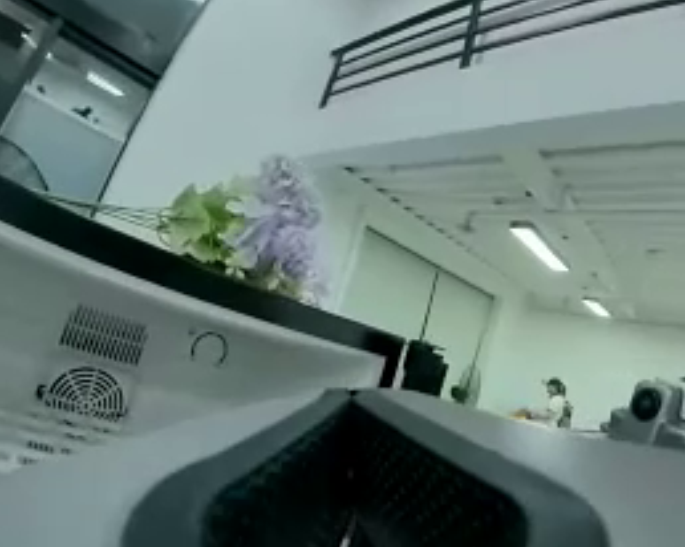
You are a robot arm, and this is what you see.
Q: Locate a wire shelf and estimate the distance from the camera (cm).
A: I'd need a view that shows the wire shelf, and this one doesn't.
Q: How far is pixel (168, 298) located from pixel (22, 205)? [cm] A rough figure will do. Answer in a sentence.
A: Pixel (168, 298) and pixel (22, 205) are 10 centimetres apart.
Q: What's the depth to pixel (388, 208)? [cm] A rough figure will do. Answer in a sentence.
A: Along the camera's viewing axis, pixel (388, 208) is 420 centimetres out.
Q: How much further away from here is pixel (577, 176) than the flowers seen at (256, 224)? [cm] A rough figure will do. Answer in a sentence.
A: The range offset of pixel (577, 176) beyond the flowers seen at (256, 224) is 217 centimetres.
